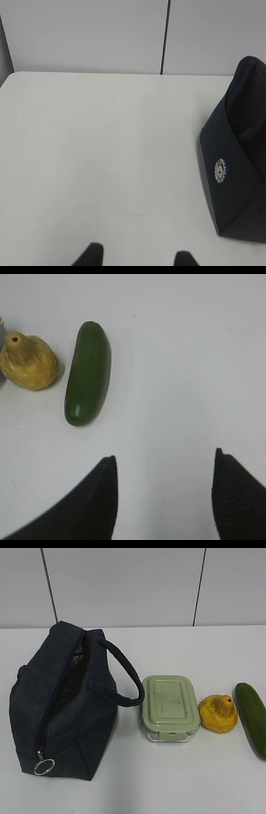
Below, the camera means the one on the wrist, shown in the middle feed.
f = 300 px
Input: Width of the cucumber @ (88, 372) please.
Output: 53 mm
